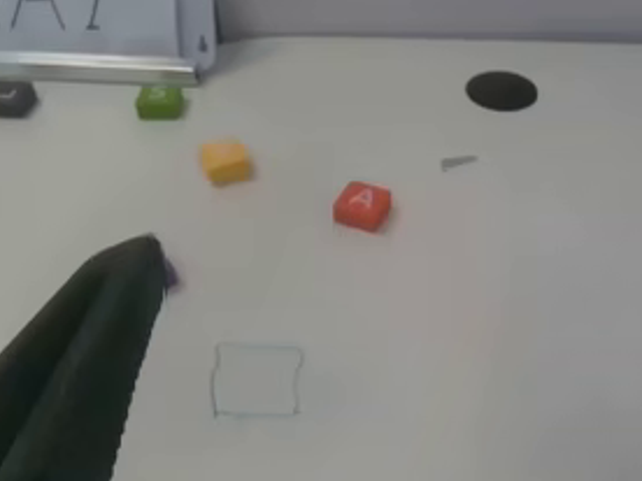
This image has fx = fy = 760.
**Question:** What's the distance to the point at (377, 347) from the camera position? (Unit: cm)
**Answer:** The point at (377, 347) sits about 43.9 cm away.

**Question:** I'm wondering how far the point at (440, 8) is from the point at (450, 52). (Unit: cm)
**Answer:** That's roughly 4.1 cm.

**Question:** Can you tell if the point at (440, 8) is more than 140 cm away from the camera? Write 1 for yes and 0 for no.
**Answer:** 0

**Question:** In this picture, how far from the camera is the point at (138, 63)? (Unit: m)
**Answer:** Roughly 0.649 m from the viewpoint.

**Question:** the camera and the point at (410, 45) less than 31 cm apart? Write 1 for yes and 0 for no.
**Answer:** 0

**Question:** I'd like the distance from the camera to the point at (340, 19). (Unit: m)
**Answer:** 0.693 m from the camera.

